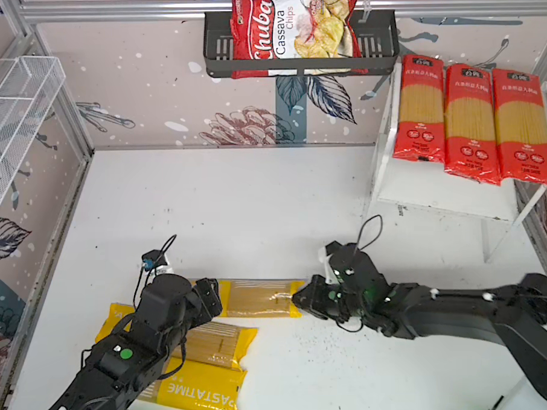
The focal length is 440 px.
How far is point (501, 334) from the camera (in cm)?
48.2
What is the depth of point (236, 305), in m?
0.907
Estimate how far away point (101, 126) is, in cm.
122.7
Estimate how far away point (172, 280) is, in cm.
65.2
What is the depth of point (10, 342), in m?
0.930
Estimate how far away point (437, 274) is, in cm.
98.3
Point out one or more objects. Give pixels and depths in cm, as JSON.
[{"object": "white two-tier shelf", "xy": [501, 207], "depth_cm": 90.1}, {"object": "red cassava chips bag", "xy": [265, 22], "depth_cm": 88.5}]
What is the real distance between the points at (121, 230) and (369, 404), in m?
0.685
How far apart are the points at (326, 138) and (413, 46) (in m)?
0.341
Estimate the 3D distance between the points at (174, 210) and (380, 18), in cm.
65.7
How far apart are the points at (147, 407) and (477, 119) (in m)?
0.790
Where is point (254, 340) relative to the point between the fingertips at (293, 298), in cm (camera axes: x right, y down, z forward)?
-7.9, 8.1, -1.7
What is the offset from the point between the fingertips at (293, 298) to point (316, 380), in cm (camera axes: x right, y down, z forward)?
4.0, 14.3, -5.3
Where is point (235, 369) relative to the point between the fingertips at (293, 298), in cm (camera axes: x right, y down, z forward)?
-11.5, 12.2, -5.5
